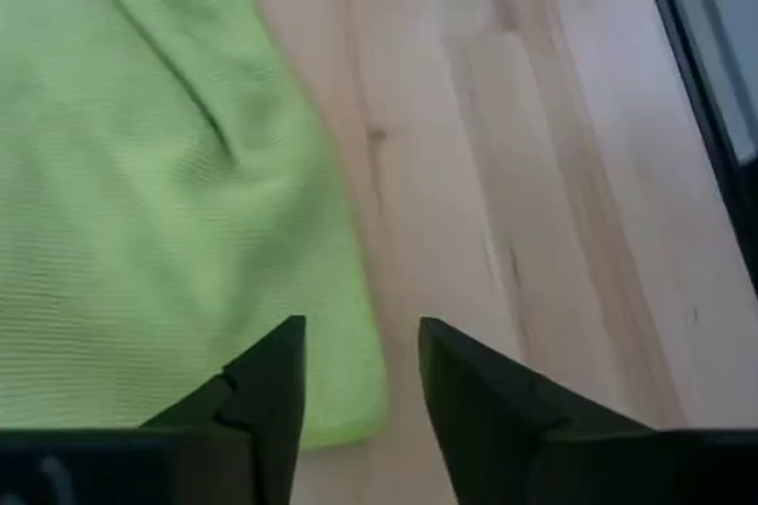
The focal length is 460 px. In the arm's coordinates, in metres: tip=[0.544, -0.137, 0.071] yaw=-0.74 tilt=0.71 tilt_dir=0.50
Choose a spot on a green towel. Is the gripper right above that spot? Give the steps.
Green towel: at (111, 226)
Spot straight below the gripper: (315, 355)
Gap right in the picture ≈ -0.068 m
Gap up in the picture ≈ 0.038 m
Picture right, in the arm's axes = (cos(yaw), sin(yaw)) = (cos(-0.74), sin(-0.74)) = (0.738, -0.674)
Picture up, in the arm's axes = (-sin(yaw), cos(yaw)) = (0.674, 0.738)
Move = gap right * picture right + gap up * picture up = -0.068 * (0.738, -0.674) + 0.038 * (0.674, 0.738) = (-0.025, 0.074) m
Goal = tip + move = (0.544, -0.137) + (-0.025, 0.074) = (0.519, -0.063) m
Length of the move = sqrt((-0.025)^2 + 0.074^2) = 0.078 m
Lined up (within 0.02 m)? 0.078 >= 0.02, so no
